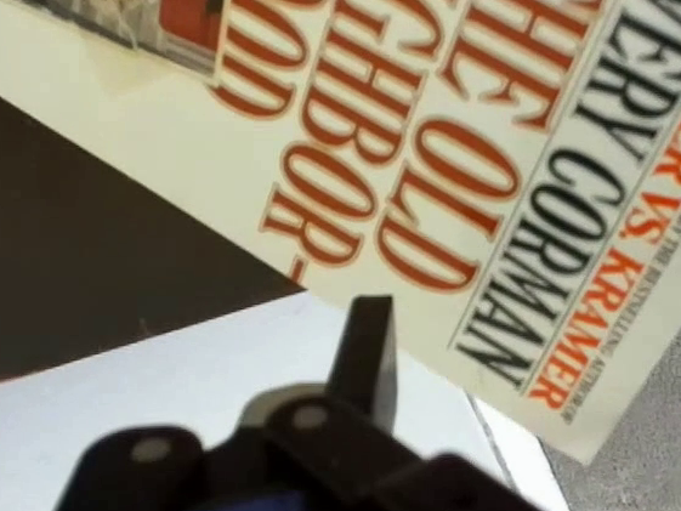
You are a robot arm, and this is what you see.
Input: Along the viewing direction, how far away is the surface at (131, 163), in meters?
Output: 0.208 meters.
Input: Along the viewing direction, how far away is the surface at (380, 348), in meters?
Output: 0.138 meters.
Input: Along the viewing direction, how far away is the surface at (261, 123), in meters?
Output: 0.184 meters.
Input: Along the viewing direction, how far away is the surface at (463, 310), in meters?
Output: 0.176 meters.
